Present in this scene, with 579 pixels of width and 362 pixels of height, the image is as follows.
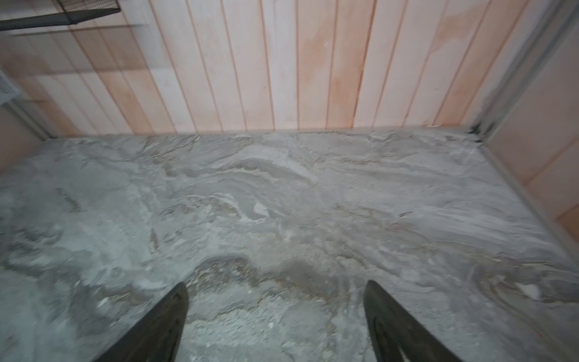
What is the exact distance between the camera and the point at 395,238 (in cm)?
30.7

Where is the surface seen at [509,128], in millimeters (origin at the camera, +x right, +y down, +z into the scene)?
(454, -91, 394)

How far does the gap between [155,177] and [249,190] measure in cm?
22.7

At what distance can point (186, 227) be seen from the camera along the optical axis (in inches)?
14.17

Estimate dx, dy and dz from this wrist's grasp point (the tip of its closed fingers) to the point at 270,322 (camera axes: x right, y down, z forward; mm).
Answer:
(-10, 118, 158)

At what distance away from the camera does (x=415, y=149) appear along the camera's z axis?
0.429 m

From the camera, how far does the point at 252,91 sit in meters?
0.476

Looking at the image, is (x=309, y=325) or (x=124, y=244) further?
(x=124, y=244)

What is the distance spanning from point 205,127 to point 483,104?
651 mm

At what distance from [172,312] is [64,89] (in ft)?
2.409

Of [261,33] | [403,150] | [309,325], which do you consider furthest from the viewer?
[403,150]

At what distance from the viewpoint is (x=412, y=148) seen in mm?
432

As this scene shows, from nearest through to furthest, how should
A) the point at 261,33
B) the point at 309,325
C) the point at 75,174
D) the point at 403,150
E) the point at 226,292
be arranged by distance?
the point at 309,325
the point at 226,292
the point at 261,33
the point at 403,150
the point at 75,174

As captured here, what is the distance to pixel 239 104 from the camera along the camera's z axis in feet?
1.643

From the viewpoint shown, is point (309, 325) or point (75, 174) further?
point (75, 174)

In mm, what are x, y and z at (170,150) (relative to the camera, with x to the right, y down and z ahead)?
(-278, -68, 524)

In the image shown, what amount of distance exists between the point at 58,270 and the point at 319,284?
0.422 meters

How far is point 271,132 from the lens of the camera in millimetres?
525

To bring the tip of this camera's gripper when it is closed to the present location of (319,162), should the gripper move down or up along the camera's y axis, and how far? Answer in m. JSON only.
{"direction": "up", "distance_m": 0.083}

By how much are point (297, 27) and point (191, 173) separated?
35.2cm

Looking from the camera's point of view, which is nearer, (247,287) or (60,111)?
(247,287)

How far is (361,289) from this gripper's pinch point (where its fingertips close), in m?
0.221

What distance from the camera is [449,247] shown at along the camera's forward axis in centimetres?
28.9

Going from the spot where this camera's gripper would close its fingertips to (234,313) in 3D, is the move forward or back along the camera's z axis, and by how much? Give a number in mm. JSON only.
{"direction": "forward", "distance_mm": 169}

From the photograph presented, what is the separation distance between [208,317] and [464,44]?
59.9 cm

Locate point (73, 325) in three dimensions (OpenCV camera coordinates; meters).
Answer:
(-0.278, 0.187, 0.275)

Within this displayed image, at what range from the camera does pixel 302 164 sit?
0.435 m
